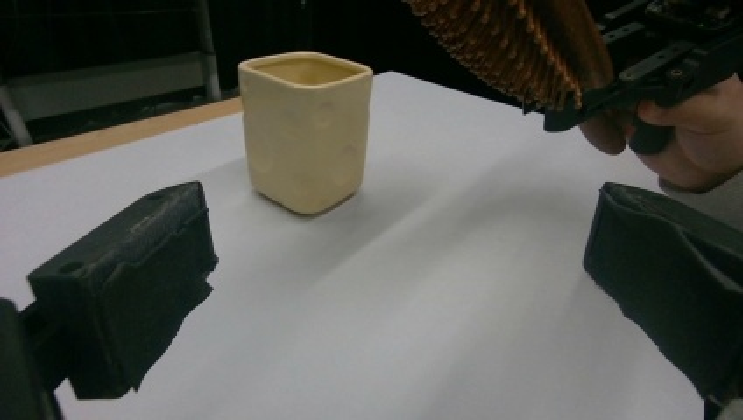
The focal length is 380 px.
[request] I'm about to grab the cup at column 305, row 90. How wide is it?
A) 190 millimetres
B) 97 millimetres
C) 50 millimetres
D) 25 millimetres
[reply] B
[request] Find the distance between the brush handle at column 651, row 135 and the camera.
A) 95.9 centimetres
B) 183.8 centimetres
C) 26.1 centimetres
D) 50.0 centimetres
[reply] C
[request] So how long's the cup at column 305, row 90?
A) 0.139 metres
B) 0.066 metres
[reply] A
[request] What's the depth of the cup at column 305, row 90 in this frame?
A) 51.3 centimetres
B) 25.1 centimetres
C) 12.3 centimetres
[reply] B
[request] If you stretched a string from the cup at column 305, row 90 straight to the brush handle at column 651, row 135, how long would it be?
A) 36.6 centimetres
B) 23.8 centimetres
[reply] B
